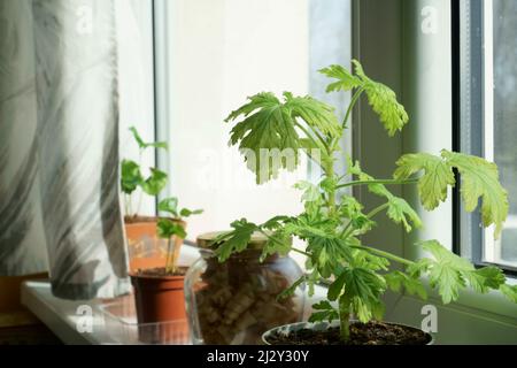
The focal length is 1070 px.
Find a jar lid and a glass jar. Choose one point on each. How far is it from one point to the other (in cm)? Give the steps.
Jar lid: at (214, 235), depth ≈ 132.9 cm
Glass jar: at (240, 294), depth ≈ 125.3 cm
Difference across the image ≈ 7.5 cm
Depth difference = 132.9 − 125.3 = 7.6 cm
Total distance = √(difference across the image² + depth difference²) = √(7.5² + 7.6²) = 10.7 cm
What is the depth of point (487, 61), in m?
1.23
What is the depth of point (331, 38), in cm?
148.1
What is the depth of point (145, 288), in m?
1.58
